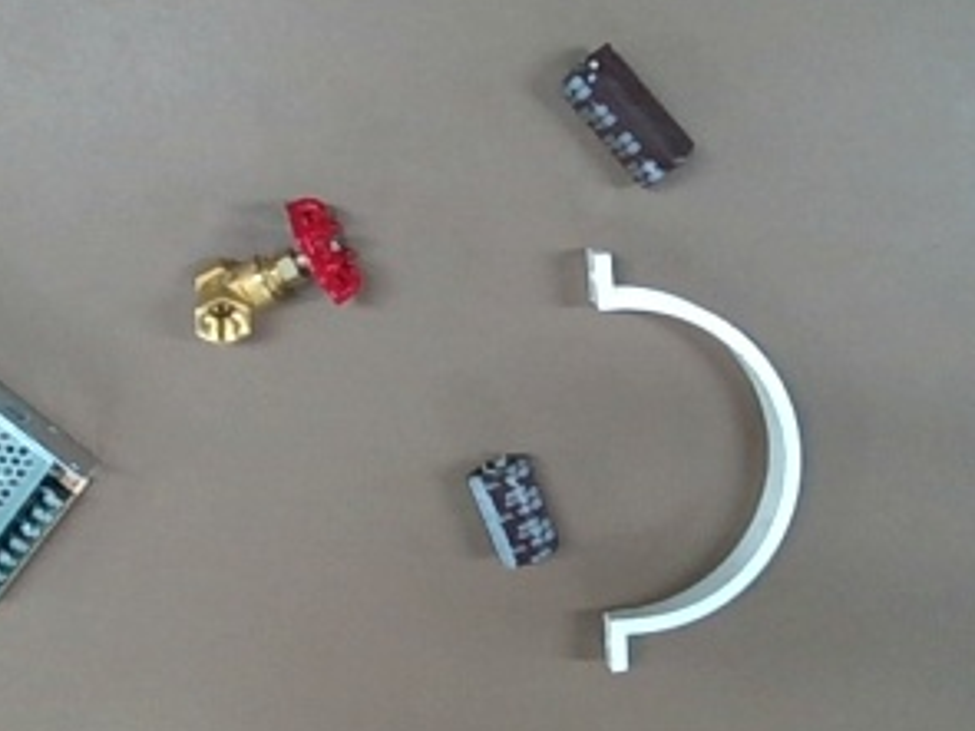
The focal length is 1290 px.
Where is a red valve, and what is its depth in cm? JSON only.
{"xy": [315, 229], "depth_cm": 55.7}
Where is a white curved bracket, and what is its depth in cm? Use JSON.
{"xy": [712, 593], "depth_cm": 60.1}
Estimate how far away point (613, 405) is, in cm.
60.8
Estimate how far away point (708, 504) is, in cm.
61.5
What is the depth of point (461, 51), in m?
0.583
